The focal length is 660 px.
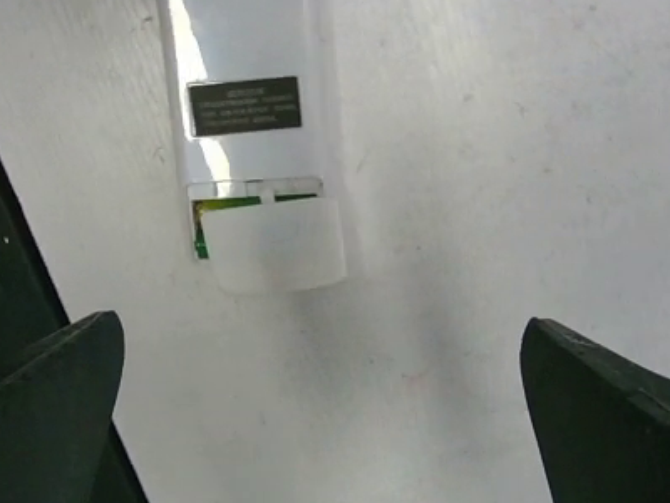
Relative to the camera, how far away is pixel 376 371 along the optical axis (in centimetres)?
26.6

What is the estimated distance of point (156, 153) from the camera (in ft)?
0.80

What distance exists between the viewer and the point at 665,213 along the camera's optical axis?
0.808 ft

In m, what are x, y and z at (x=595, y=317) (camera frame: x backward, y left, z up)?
(-0.258, -0.102, -0.026)

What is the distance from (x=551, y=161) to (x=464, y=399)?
0.329ft

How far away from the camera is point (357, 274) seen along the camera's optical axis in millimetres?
255

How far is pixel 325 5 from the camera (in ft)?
0.76

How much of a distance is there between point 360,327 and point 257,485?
84mm

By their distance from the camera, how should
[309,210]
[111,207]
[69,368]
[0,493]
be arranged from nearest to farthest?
[0,493] < [69,368] < [309,210] < [111,207]

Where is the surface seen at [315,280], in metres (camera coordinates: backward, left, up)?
(-0.237, 0.007, -0.010)

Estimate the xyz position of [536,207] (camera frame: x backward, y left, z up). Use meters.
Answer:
(-0.247, -0.075, 0.017)

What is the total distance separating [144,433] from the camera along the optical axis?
0.28 metres

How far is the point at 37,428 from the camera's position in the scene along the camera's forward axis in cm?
10.6

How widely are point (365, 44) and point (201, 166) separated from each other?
0.237ft

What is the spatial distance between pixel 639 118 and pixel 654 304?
73mm

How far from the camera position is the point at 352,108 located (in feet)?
0.78

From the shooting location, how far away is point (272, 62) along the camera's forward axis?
218 mm

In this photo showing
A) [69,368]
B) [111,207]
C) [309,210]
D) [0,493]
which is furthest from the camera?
[111,207]

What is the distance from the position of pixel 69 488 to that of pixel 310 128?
0.14 meters

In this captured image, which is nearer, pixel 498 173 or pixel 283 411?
pixel 498 173

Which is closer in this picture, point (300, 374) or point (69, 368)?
point (69, 368)

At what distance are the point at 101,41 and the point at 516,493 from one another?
0.24m

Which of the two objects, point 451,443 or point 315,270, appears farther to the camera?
point 451,443
